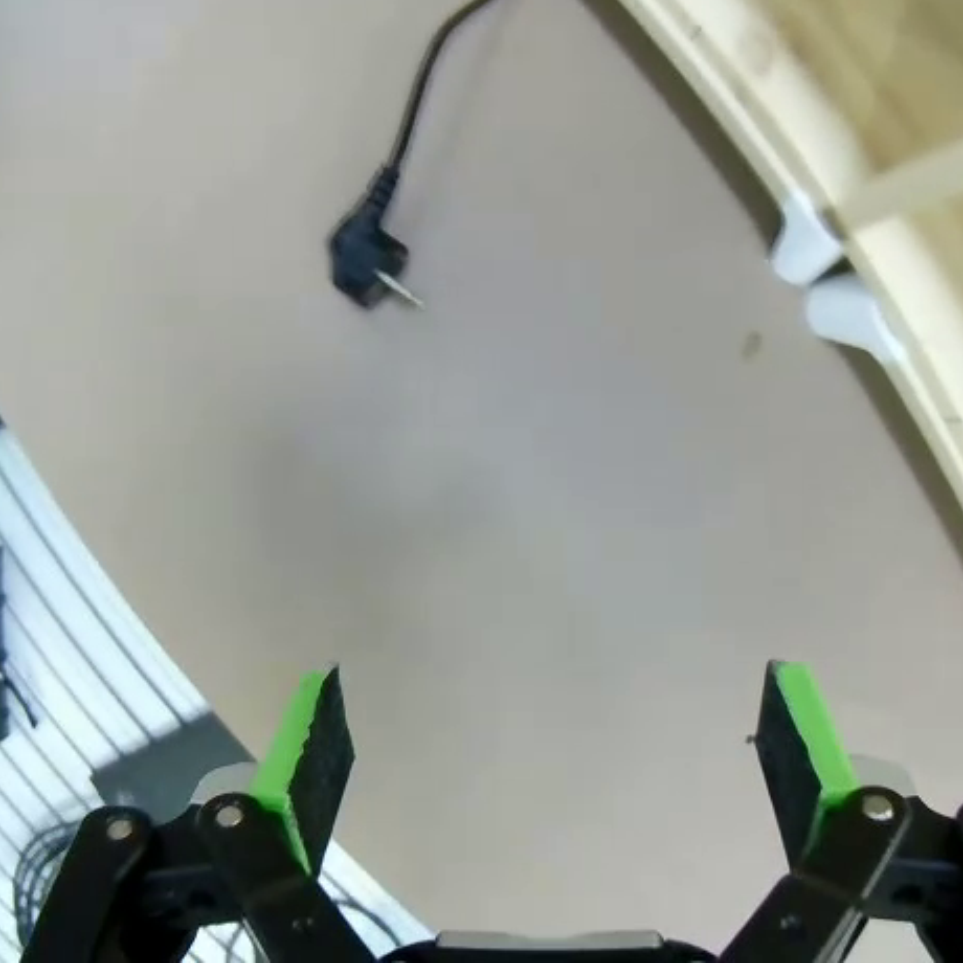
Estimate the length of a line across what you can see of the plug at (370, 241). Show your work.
True size ≈ 3.3 cm
Edges: (329, 249), (395, 237)
Apparent size = √((395 - 329)² + (249 - 237)²) = 67 px
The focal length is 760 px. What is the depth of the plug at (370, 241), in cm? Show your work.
Distance from the camera = focal length × true size / apparent size = 760 × 3.3 / 67 = 37.4 cm
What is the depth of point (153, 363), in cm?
34.9
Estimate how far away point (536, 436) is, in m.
0.391
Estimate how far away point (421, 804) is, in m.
0.382
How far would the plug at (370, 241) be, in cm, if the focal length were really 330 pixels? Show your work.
Distance from the camera = focal length × true size / apparent size = 330 × 3.3 / 67 = 16.3 cm
